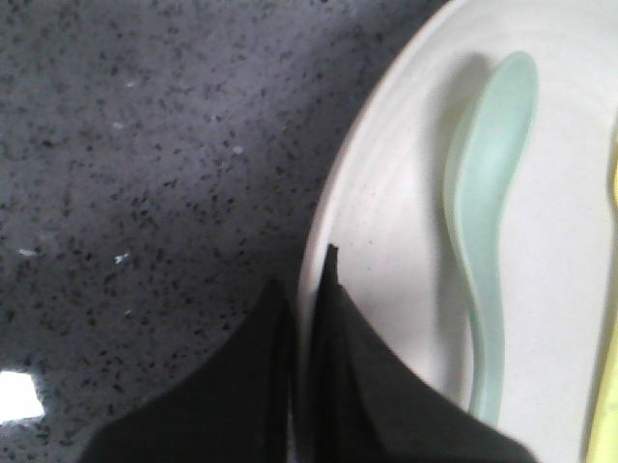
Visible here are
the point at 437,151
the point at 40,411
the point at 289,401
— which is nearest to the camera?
the point at 289,401

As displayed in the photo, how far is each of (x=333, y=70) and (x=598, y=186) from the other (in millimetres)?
119

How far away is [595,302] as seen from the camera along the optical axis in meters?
0.197

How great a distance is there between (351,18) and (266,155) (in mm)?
60

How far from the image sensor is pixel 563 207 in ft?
0.625

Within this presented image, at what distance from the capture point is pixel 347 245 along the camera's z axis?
146 millimetres

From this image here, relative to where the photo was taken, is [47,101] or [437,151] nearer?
[47,101]

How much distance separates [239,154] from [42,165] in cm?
5.8

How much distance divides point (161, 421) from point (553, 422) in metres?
0.181

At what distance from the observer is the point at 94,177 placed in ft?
0.475

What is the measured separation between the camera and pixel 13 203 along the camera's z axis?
138 mm

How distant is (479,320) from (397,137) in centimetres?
7.6

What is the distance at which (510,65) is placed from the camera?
166 mm

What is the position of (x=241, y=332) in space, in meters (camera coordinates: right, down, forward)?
(-0.013, 0.024, 0.094)

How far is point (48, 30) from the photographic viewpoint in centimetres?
14.2

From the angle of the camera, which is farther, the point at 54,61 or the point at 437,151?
the point at 437,151

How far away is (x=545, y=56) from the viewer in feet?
0.573

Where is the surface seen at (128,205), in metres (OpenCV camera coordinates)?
(-0.056, -0.001, 0.147)

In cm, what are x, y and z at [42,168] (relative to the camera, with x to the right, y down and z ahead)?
(-7.9, -1.2, 14.1)

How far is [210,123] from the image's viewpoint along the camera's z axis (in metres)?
0.155

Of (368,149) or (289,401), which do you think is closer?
(289,401)

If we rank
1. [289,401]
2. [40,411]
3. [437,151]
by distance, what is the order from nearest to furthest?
[289,401] < [40,411] < [437,151]

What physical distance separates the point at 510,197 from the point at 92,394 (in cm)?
15.8
